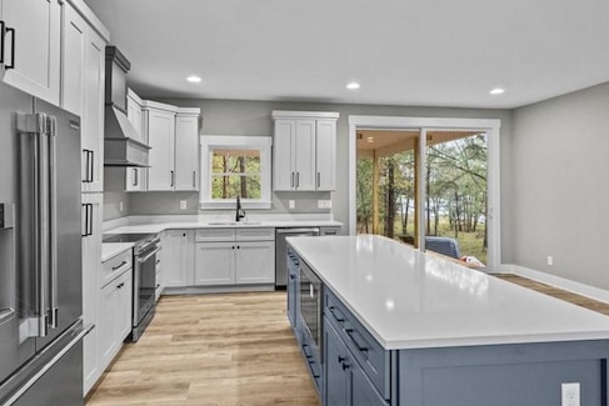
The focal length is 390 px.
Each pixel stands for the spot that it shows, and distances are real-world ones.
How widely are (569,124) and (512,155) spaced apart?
1036mm

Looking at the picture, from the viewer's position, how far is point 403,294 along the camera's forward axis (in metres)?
1.64

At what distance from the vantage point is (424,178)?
19.4ft

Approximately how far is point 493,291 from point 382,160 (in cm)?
465

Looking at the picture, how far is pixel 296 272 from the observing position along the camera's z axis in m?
3.10

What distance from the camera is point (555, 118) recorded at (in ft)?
17.7

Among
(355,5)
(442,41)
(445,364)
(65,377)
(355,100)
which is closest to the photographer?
(445,364)

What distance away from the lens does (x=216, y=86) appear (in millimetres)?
4747

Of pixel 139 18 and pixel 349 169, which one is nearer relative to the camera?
pixel 139 18

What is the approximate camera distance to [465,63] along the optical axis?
393 centimetres

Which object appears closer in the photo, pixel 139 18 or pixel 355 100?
pixel 139 18

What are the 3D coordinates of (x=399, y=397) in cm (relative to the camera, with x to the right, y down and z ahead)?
(27, 56, 116)

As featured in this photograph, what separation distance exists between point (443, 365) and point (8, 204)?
55.0 inches

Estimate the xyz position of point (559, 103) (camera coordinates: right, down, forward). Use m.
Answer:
(3.39, -1.34, 5.32)

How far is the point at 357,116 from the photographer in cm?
570

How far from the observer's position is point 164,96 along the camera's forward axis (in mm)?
5189

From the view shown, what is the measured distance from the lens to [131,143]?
3.07 meters

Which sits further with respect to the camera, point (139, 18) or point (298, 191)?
point (298, 191)

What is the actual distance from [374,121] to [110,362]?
4461 millimetres

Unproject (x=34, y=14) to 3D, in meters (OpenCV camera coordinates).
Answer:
(-1.19, -0.83, 1.66)

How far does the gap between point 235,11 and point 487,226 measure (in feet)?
16.7

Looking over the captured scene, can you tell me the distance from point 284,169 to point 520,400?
4323mm

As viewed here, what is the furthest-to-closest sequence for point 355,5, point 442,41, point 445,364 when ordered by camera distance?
1. point 442,41
2. point 355,5
3. point 445,364
